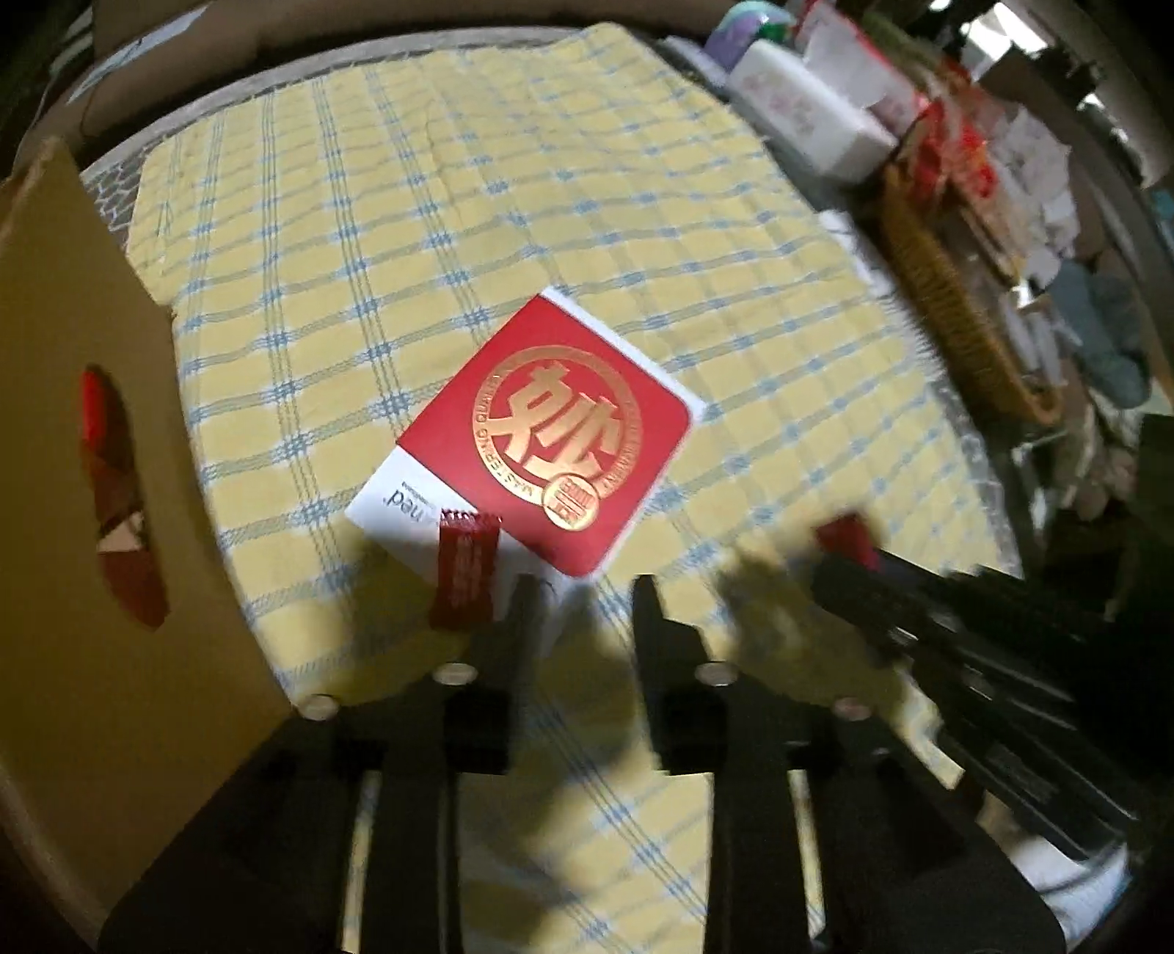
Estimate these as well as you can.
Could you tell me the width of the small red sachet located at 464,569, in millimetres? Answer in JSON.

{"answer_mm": 23}

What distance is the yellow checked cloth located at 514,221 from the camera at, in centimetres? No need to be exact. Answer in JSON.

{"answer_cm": 22}

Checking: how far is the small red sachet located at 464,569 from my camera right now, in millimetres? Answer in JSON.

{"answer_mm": 171}

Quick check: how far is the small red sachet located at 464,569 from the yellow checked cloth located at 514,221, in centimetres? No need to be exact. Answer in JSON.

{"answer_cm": 19}

